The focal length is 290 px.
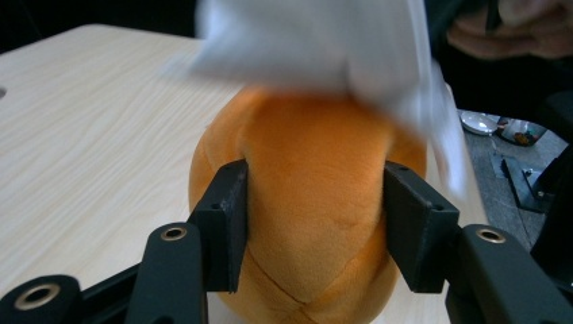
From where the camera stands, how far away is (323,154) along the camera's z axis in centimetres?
8.8

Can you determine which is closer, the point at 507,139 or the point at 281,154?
the point at 281,154

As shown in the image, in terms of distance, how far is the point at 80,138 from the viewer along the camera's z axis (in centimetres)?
27.4

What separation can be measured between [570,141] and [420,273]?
1.025 feet

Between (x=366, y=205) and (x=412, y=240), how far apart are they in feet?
0.05

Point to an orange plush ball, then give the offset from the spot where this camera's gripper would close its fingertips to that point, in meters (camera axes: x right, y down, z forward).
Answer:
[318, 203], offset (-0.001, 0.005, -0.029)

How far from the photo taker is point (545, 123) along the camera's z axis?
30.0 centimetres

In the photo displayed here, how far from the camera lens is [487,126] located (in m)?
1.46

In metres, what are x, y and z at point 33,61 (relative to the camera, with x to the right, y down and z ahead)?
(-0.340, -0.135, 0.391)

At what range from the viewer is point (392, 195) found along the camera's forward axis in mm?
87

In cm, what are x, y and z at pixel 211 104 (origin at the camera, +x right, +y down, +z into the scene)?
(-8.3, -6.4, 33.0)

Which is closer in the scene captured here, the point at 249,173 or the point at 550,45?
the point at 249,173

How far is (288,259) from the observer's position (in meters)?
0.08

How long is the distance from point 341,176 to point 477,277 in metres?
0.04

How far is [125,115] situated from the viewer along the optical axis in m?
0.30

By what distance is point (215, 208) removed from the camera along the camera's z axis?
7.0 centimetres

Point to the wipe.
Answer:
(325,46)

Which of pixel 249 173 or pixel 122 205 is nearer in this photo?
pixel 249 173

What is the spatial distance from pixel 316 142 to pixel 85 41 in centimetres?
51.7
